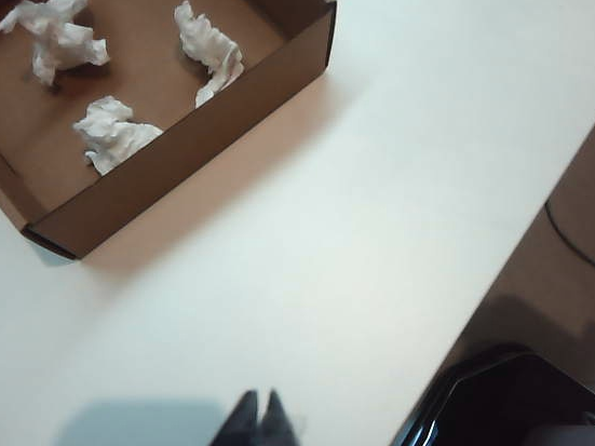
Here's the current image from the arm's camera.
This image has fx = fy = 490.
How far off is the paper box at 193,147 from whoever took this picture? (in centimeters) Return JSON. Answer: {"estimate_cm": 28.5}
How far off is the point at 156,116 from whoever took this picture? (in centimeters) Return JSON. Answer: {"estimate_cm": 31.8}
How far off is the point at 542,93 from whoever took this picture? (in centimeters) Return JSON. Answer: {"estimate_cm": 33.2}
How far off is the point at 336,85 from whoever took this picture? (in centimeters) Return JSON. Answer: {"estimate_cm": 33.1}
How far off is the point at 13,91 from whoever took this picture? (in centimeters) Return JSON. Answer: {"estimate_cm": 32.1}
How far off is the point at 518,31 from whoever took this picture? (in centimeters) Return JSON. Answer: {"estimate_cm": 34.6}
